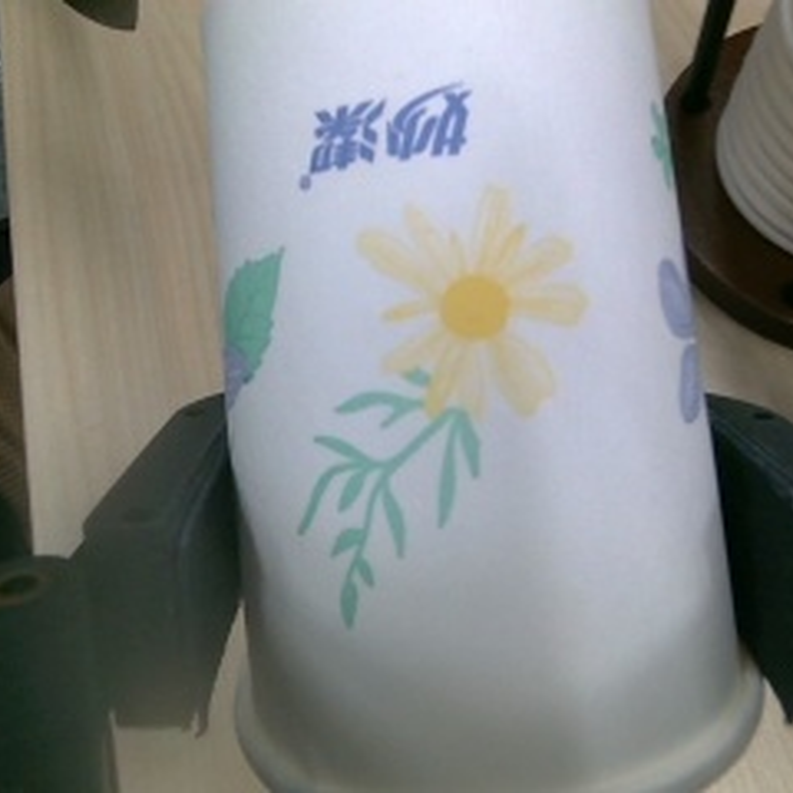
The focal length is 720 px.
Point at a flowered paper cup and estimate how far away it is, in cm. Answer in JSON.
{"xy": [490, 636], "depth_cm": 5.5}
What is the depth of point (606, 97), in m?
0.060
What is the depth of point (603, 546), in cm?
5.6
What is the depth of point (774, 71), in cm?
15.5
